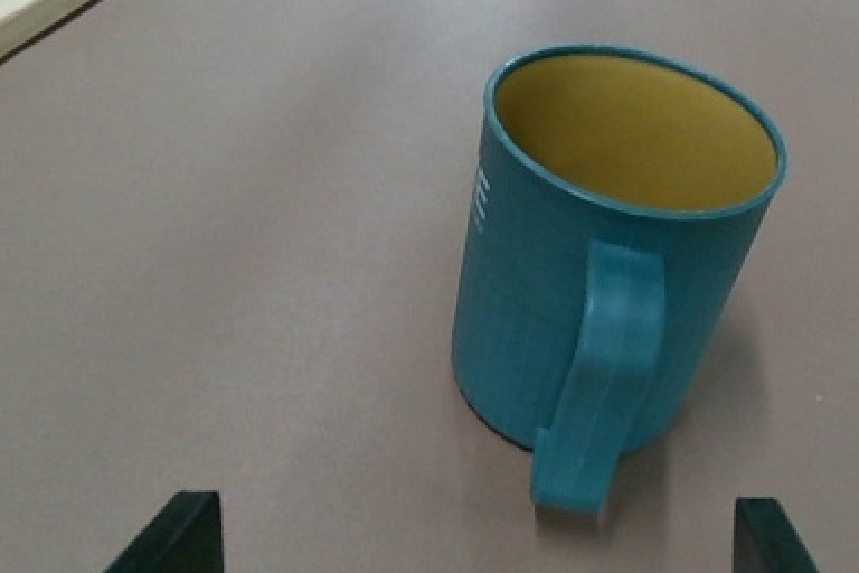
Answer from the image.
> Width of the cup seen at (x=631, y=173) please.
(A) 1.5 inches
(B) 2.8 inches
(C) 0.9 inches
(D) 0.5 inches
B
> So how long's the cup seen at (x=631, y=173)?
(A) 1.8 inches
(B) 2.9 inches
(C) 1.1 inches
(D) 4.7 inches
D
